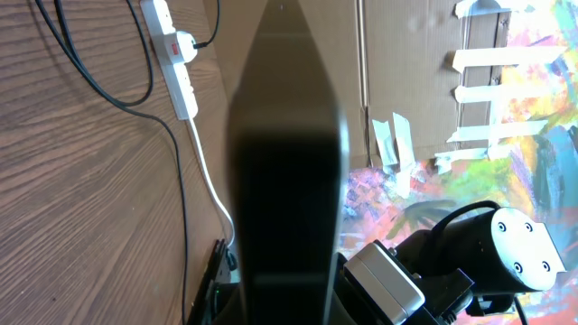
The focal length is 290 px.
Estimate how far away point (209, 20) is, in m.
0.838
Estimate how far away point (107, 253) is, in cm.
32.3
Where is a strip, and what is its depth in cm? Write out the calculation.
Pixel: (518, 129)
Edge pixels: (452, 135), (543, 127)
Span in the image = √((543 - 452)² + (135 - 127)²) = 91 px
Real span ≈ 31.3 cm
Distance = focal length × real span / span in the image = 290 × 31.3 / 91 = 99.7 cm
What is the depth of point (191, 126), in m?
0.603
